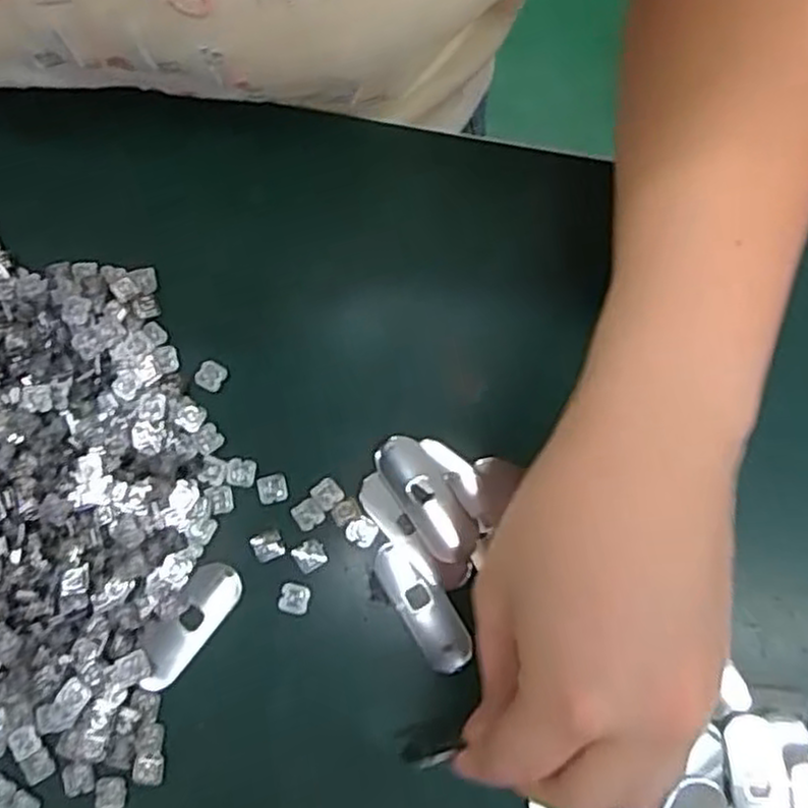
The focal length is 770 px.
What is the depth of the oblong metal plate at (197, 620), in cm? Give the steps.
Edges: (235, 569), (139, 686)
True size ≈ 5.5 cm
Size in the image = sqrt((235 - 139)^2 + (686 - 569)^2) = 151 px
Distance from the camera = focal length * true size / size in the image = 770 * 5.5 / 151 = 28.0 cm
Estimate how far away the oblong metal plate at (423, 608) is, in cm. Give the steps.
Edges: (383, 544), (462, 669)
True size ≈ 5.4 cm
Size in the image = sqrt((462 - 383)^2 + (669 - 544)^2) = 148 px
Distance from the camera = focal length * true size / size in the image = 770 * 5.4 / 148 = 28.1 cm
